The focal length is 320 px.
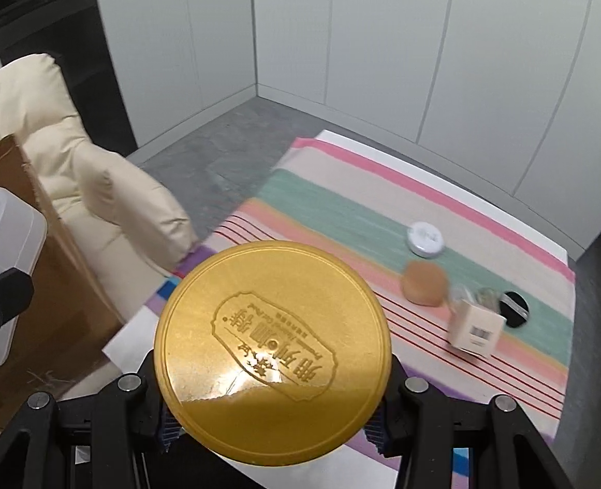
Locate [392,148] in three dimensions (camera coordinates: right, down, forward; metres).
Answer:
(0.421, -0.428, 1.355)

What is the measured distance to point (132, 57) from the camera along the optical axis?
0.916 m

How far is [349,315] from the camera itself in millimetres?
77

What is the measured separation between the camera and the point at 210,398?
0.067m

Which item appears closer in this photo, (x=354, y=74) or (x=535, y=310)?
(x=535, y=310)

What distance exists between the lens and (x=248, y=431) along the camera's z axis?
0.064 m

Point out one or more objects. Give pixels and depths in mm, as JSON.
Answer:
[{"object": "small white round tin", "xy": [425, 238], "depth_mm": 431}, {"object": "white desk", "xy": [542, 249], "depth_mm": 452}, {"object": "black disc", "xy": [514, 309], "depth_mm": 364}, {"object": "striped cloth", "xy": [345, 219], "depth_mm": 465}, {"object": "gold lid", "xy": [272, 354], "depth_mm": 72}, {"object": "small cream box", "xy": [477, 328], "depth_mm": 310}]

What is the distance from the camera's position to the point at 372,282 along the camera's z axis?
1.319 ft

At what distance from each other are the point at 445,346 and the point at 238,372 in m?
0.353

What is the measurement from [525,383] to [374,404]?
1.314ft

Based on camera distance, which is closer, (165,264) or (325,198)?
(165,264)

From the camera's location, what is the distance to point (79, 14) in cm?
63.9

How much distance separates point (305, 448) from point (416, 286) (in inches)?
13.90

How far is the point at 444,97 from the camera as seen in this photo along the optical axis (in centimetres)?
104.2

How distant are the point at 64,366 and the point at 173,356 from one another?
35.7 centimetres

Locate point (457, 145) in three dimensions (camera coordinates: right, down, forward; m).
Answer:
(0.645, -0.394, 1.139)

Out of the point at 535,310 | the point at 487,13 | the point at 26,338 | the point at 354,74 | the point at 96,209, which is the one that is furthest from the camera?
the point at 354,74

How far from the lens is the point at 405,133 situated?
1266mm
